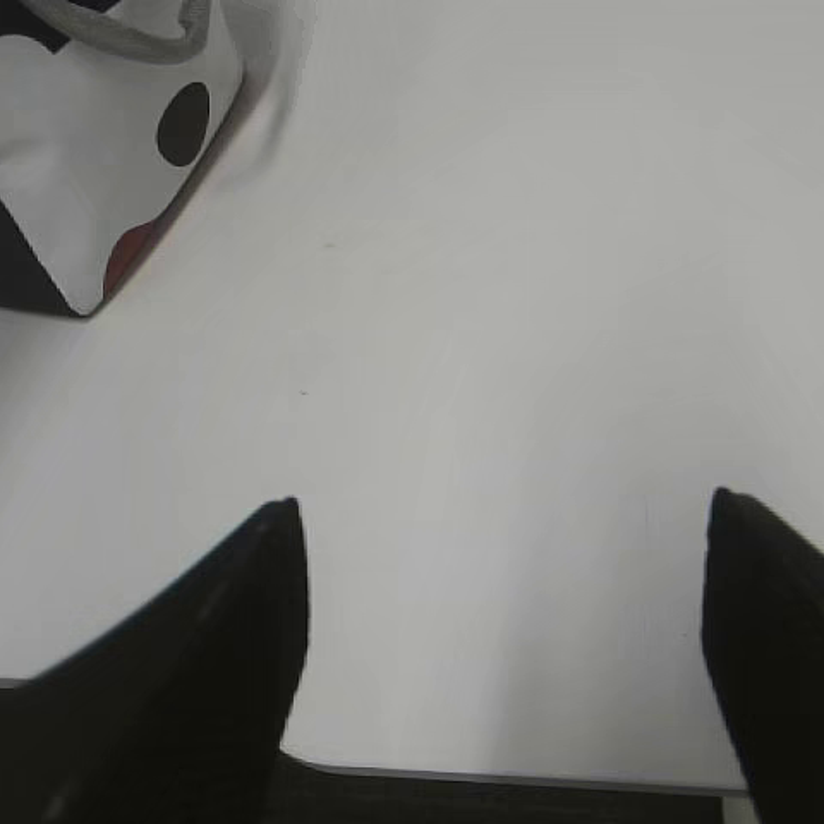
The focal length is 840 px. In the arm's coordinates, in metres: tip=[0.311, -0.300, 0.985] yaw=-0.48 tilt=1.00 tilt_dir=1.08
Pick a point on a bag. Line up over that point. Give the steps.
Bag: at (93, 102)
Where the gripper would land: (483, 778)
Error right in the image ≈ -0.185 m
Error up in the image ≈ 0.290 m
Image right, in the arm's axes = (cos(yaw), sin(yaw)) = (cos(-0.48), sin(-0.48)) = (0.887, -0.462)
Image up, in the arm's axes = (-sin(yaw), cos(yaw)) = (0.462, 0.887)
Move = error right × image right + error up × image up = -0.185 × (0.887, -0.462) + 0.290 × (0.462, 0.887) = (-0.030, 0.343) m
Target = tip + move = (0.311, -0.300) + (-0.030, 0.343) = (0.281, 0.043) m
Distance to move = √((-0.030)² + 0.343²) = 0.344 m
Lined up before moving (within 0.02 m)? 0.344 ≥ 0.02, so no
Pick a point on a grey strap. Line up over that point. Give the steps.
Grey strap: at (86, 26)
Where the gripper would land: (483, 778)
Error right in the image ≈ -0.171 m
Error up in the image ≈ 0.287 m
Image right, in the arm's axes = (cos(yaw), sin(yaw)) = (cos(-0.48), sin(-0.48)) = (0.887, -0.462)
Image up, in the arm's axes = (-sin(yaw), cos(yaw)) = (0.462, 0.887)
Move = error right × image right + error up × image up = -0.171 × (0.887, -0.462) + 0.287 × (0.462, 0.887) = (-0.019, 0.334) m
Target = tip + move = (0.311, -0.300) + (-0.019, 0.334) = (0.292, 0.034) m
Distance to move = √((-0.019)² + 0.334²) = 0.335 m
Lined up before moving (within 0.02 m)? 0.335 ≥ 0.02, so no
